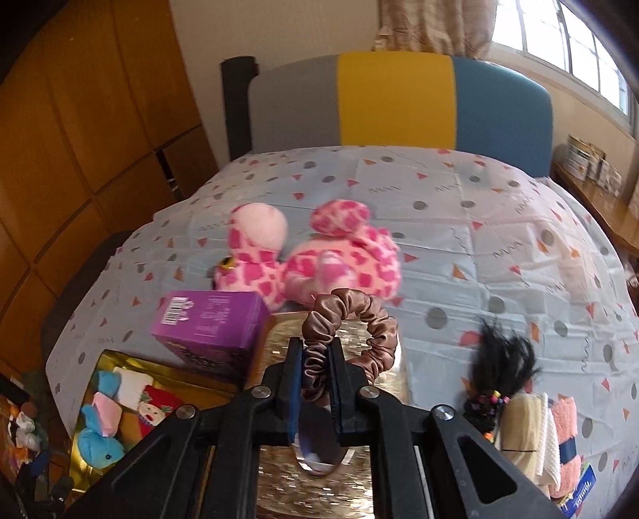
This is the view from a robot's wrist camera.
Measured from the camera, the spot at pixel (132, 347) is 32.4 centimeters away.
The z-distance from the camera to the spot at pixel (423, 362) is 25.3 centimeters.
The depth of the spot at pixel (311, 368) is 10.6 centimeters.
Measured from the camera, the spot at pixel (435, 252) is 36.6 centimeters away.
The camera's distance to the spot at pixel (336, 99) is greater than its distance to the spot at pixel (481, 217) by 26.7 centimeters.
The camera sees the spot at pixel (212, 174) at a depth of 129.6 centimeters.
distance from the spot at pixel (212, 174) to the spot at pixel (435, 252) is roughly 136.8 centimeters
